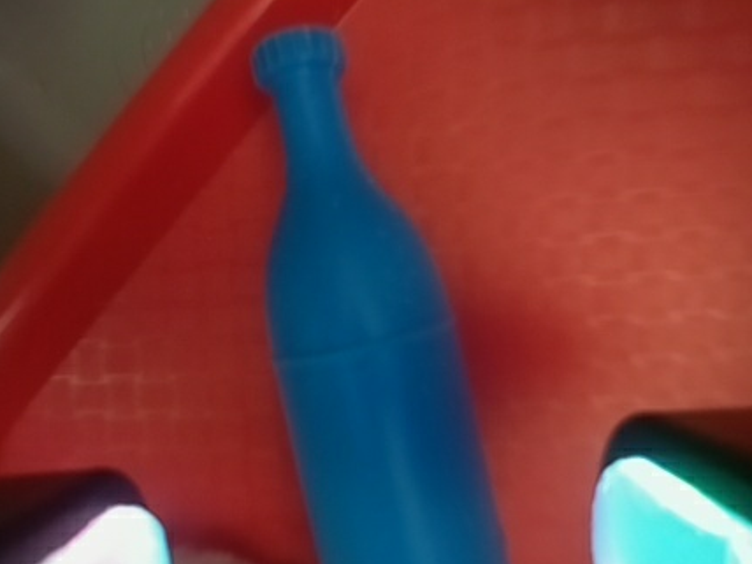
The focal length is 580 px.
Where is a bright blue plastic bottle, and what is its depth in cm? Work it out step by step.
Position in the image: (369, 422)
Edge pixels: (278, 373), (454, 332)
Size in pixels = √((454 − 278)² + (373 − 332)²) = 181 px
Real size ≈ 3.5 cm
Depth = focal length × real size ÷ size in pixels = 580 × 3.5 ÷ 181 = 11.2 cm
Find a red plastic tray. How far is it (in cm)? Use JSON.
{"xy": [696, 108], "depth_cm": 12.6}
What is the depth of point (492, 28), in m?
0.130
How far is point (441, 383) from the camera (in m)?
0.107
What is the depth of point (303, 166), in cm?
11.7
